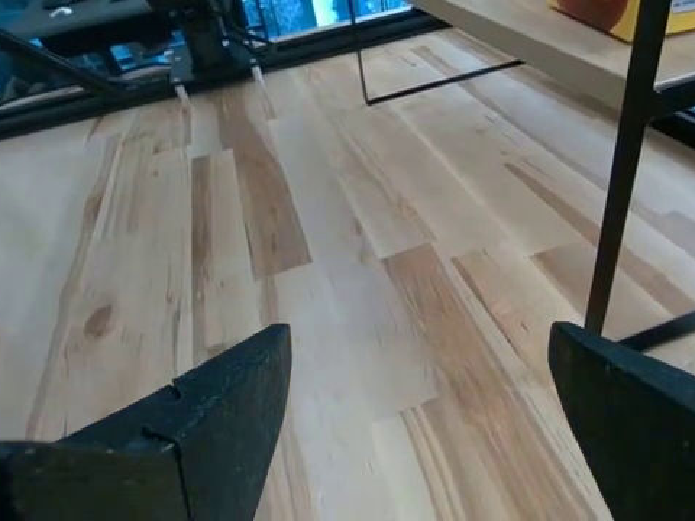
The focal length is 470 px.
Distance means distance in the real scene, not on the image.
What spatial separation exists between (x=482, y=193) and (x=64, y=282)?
338 mm

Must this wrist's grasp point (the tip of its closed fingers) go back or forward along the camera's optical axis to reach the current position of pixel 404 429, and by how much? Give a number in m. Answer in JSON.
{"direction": "forward", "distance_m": 0.123}

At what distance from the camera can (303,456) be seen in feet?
0.759

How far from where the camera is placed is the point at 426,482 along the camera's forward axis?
0.209 metres

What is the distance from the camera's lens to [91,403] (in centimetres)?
28.4

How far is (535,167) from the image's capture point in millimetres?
384

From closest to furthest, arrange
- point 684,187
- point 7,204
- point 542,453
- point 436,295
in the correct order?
1. point 542,453
2. point 436,295
3. point 684,187
4. point 7,204

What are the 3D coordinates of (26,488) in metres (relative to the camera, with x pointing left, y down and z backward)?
(0.026, 0.019, -0.040)

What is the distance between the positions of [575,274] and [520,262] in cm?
3.5

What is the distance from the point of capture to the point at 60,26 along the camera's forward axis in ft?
3.005

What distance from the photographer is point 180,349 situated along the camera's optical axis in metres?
0.302

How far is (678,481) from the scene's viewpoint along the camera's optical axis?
0.203 ft

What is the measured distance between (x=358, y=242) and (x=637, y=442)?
0.287 metres

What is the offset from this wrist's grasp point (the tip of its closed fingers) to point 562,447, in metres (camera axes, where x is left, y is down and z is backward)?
(-0.081, 0.067, -0.099)

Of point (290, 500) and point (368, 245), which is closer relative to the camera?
point (290, 500)

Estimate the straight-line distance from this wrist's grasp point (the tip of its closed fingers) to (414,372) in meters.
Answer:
0.154

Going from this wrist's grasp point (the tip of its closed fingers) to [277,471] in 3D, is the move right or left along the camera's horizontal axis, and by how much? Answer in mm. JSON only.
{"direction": "left", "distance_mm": 52}

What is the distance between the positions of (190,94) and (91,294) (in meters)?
0.410

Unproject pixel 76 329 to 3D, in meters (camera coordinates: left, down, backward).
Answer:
(0.187, 0.048, -0.337)

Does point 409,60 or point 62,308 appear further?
point 409,60

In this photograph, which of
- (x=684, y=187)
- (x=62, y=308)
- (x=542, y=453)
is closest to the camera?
(x=542, y=453)

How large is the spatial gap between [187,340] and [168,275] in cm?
7.7

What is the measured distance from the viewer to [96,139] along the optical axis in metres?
0.610

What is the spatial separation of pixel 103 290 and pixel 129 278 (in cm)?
2.0

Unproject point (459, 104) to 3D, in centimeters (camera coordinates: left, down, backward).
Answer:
(-12.2, -16.9, -50.0)

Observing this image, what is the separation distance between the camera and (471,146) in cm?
42.8

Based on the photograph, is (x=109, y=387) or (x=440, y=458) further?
(x=109, y=387)
